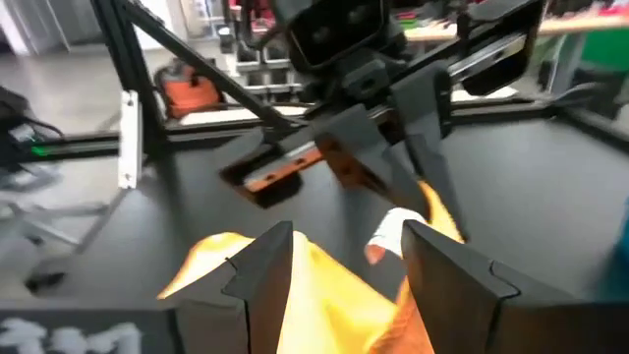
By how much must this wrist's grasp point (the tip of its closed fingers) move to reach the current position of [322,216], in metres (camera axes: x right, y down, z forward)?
(-0.002, 0.026, 0.260)

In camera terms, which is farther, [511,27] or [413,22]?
[413,22]

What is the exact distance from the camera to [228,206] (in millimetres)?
392

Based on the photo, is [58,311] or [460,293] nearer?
[58,311]

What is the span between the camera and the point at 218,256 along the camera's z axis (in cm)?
30.0

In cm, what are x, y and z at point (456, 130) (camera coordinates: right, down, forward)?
(24.2, -8.3, 54.6)

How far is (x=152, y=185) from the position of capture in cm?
44.4

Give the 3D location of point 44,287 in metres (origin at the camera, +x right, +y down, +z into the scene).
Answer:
(-0.257, 0.103, 0.299)

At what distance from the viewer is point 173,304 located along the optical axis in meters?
0.035

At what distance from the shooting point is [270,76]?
2012 millimetres

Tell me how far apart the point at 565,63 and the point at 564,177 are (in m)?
2.577

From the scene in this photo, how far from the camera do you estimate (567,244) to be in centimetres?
30.9

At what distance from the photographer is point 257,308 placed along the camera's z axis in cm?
6.5

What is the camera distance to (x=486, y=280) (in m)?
0.065

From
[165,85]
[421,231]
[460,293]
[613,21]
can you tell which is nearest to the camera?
[460,293]

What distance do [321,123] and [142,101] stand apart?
443mm

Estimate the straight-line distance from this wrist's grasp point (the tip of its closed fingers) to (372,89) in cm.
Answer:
8.4

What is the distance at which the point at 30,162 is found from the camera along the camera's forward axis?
532 millimetres

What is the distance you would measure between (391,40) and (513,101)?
565 millimetres

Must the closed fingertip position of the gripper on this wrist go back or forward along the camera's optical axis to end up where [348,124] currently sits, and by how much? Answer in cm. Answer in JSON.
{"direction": "forward", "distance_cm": 4.4}

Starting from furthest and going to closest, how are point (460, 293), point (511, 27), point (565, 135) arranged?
point (565, 135)
point (511, 27)
point (460, 293)

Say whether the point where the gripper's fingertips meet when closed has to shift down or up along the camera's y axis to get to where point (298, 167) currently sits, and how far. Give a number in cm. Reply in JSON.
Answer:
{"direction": "up", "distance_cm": 2.5}

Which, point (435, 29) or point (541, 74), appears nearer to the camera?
point (435, 29)

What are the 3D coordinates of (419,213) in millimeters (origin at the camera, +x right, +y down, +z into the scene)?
(44, 15, 136)

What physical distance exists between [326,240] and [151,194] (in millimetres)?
254

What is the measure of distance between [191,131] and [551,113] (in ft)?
2.140

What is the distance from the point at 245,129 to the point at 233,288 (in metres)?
0.531
